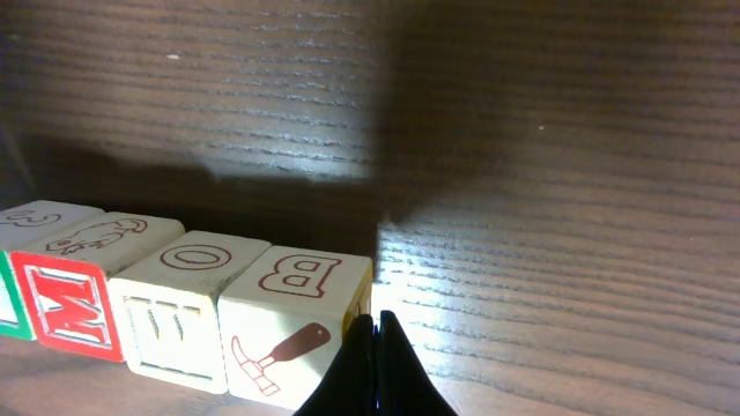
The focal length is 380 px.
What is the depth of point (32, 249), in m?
0.097
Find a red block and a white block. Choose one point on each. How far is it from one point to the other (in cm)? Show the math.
Red block: at (60, 282), depth ≈ 9.6 cm
White block: at (165, 290), depth ≈ 8.9 cm
Offset in the image plane ≈ 3.1 cm
Depth offset = 9.6 - 8.9 = 0.7 cm
Straight-line distance = sqrt(offset in the image plane^2 + depth offset^2) = sqrt(3.1^2 + 0.7^2) = 3.2 cm
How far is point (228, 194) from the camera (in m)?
0.120
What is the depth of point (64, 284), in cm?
9.6
